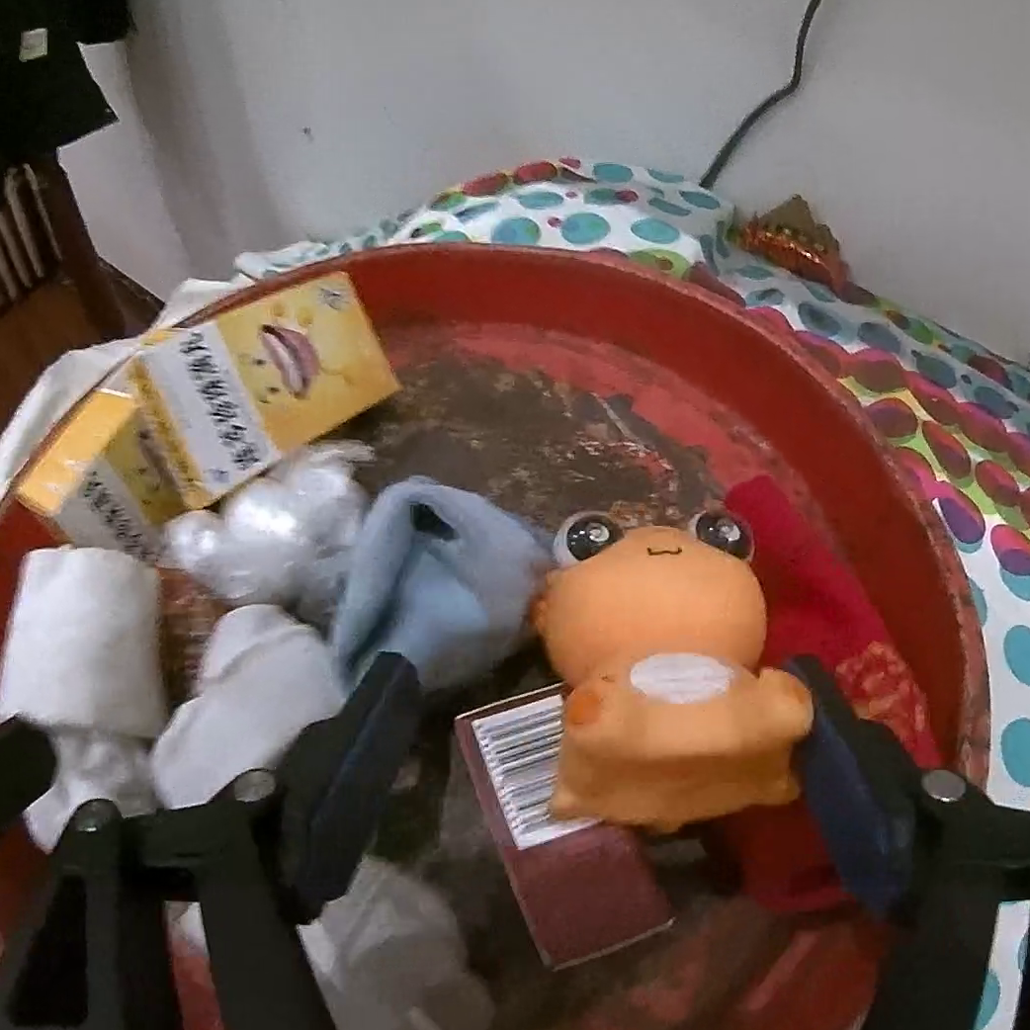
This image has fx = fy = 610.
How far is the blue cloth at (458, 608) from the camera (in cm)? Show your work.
True size ≈ 4.2 cm
Edge pixels: (348, 571), (528, 632)
Apparent size = √((528 - 348)² + (632 - 571)²) = 190 px
Distance = focal length · true size / apparent size = 610 · 4.2 / 190 = 13.5 cm
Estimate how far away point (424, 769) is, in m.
0.15
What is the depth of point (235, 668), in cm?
11.4
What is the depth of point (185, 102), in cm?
57.9
